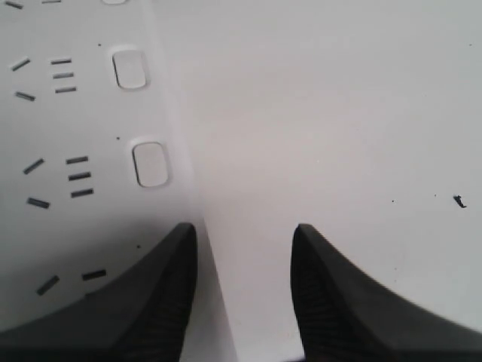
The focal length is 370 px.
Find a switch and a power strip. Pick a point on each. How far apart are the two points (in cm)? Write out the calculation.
Switch: at (149, 164), depth ≈ 14.5 cm
Power strip: at (67, 227), depth ≈ 13.2 cm
Difference across the image ≈ 3.4 cm
Depth difference = 14.5 - 13.2 = 1.3 cm
Total distance = √(difference across the image² + depth difference²) = √(3.4² + 1.3²) = 3.6 cm
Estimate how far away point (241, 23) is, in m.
0.210
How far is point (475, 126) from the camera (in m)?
0.223
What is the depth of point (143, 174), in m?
0.143
